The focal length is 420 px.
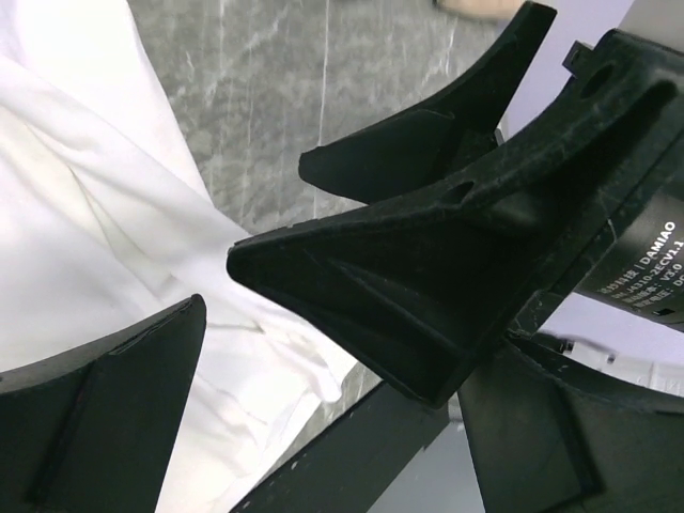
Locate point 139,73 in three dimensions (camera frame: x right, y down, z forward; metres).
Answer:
(-0.127, -0.118, 0.262)

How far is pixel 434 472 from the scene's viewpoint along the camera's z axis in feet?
1.794

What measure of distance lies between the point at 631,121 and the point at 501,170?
2.4 centimetres

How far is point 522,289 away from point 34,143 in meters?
0.257

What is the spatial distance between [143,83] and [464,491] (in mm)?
648

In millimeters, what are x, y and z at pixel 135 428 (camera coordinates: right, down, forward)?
(-50, 41, 101)

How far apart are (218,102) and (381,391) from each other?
1.083ft

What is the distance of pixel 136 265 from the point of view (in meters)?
0.268

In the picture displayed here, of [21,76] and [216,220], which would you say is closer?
[21,76]

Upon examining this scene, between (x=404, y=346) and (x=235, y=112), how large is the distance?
0.256 metres

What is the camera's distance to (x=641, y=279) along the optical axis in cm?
12.3

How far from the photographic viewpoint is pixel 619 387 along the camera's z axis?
75 millimetres

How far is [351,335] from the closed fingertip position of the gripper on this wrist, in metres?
0.022

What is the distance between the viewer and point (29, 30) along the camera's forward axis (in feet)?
0.732

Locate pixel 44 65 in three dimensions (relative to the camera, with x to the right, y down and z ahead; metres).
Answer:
(-0.163, -0.107, 0.228)

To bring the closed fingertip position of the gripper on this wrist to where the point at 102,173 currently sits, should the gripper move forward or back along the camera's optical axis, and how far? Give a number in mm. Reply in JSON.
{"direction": "forward", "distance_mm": 90}

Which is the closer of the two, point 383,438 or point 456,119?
point 456,119

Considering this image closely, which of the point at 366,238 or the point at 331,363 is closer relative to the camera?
the point at 366,238

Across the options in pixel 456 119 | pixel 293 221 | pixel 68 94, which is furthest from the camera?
pixel 293 221

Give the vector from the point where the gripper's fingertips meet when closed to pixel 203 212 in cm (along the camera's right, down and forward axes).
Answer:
(-8.7, -4.9, 13.3)

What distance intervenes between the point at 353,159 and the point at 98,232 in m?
0.165

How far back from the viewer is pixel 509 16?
592 mm

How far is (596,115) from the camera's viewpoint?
74mm

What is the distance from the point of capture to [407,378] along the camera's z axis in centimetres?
12.4

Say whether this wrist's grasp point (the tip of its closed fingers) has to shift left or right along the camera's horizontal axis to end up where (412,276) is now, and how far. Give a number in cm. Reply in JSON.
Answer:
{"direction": "right", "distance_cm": 2.6}

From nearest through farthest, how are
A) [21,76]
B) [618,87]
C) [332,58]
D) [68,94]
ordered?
1. [618,87]
2. [21,76]
3. [68,94]
4. [332,58]

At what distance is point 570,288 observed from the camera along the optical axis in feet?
0.302
